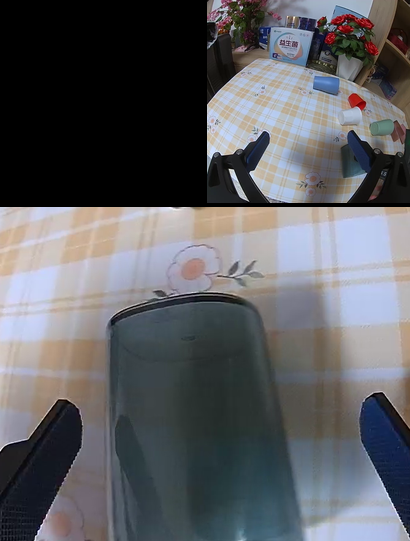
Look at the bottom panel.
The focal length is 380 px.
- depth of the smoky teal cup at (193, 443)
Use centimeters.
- 10.8 cm
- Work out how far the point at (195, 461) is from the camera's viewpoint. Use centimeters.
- 10.6 cm
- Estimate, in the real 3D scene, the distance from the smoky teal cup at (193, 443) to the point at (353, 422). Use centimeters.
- 7.6 cm
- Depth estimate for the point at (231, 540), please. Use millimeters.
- 97 mm
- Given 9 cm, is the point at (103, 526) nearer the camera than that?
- Nope
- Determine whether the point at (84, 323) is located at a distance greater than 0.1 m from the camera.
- Yep
